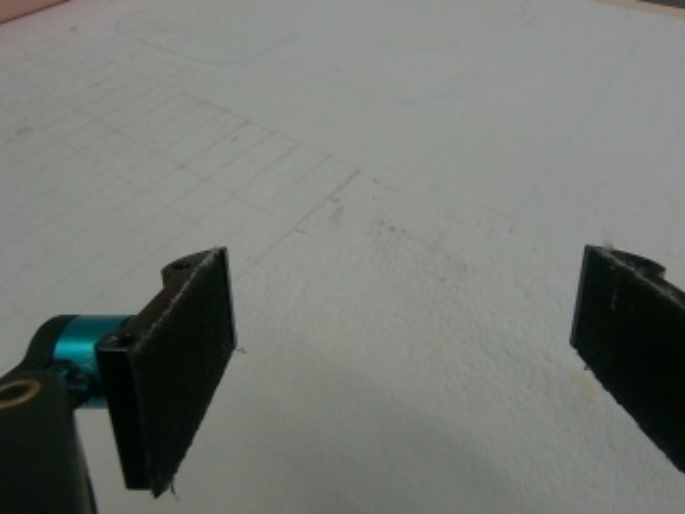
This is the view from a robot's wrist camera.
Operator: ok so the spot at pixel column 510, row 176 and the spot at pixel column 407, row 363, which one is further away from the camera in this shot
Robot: The spot at pixel column 510, row 176 is further away.
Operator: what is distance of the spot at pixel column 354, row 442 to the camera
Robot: The camera is 14.2 cm from the spot at pixel column 354, row 442.
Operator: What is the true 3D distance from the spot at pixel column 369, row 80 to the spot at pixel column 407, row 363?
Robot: roughly 19.3 cm
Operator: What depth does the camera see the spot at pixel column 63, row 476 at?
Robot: Roughly 4.6 cm from the viewpoint.
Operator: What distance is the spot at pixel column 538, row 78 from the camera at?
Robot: 27.5 cm.
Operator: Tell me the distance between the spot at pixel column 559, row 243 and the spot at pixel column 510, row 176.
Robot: Estimated: 4.4 cm.
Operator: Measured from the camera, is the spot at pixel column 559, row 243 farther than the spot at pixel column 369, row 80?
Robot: No
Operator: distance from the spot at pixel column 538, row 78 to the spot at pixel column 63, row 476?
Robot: About 30.0 cm.
